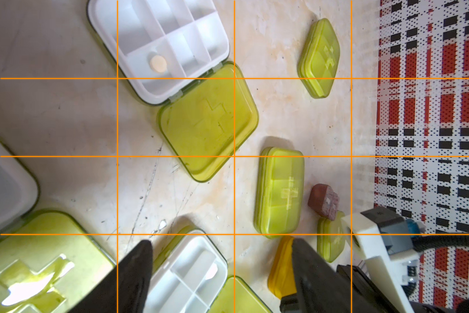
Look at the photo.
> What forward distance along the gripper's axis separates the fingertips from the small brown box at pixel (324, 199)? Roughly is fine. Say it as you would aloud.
Sixteen centimetres
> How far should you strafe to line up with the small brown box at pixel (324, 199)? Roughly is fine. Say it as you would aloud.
Sixteen centimetres to the right
